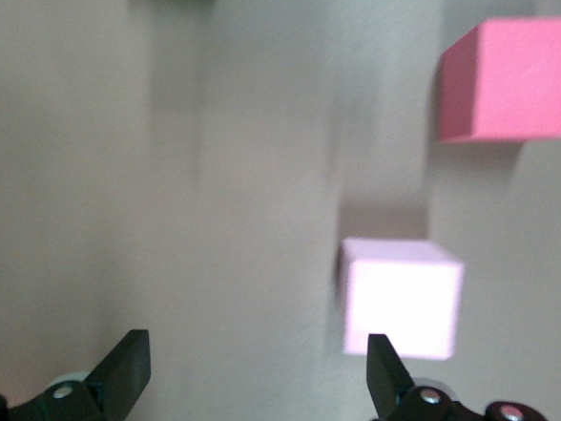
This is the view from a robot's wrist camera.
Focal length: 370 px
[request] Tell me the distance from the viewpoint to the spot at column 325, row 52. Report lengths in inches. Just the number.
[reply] 10.1
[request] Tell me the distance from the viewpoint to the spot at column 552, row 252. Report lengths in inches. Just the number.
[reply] 10.4
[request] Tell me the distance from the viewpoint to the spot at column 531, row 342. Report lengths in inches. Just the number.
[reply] 10.8
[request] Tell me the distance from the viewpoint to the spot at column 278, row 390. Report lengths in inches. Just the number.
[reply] 11.8
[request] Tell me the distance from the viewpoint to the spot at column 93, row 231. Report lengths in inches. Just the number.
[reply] 11.6
